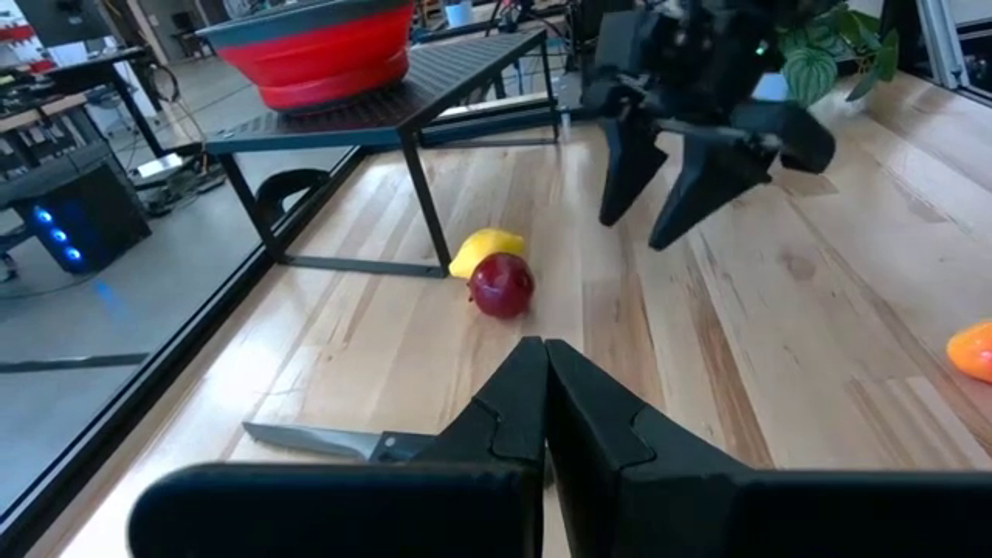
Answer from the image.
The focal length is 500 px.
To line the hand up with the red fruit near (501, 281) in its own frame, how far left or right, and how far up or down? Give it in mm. left by 9 / down by 66
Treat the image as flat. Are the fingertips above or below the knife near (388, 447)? above
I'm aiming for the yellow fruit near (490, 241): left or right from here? left
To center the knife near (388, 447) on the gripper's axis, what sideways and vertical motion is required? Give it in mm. left by 73 / down by 128
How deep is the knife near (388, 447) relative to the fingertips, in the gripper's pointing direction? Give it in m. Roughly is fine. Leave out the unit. 0.14
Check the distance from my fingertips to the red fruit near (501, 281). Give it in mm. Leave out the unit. 249
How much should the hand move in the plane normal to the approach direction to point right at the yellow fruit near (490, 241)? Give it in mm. left by 18 / down by 51
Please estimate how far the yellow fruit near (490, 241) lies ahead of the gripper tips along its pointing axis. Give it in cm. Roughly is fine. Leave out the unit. 30
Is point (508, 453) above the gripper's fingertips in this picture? no
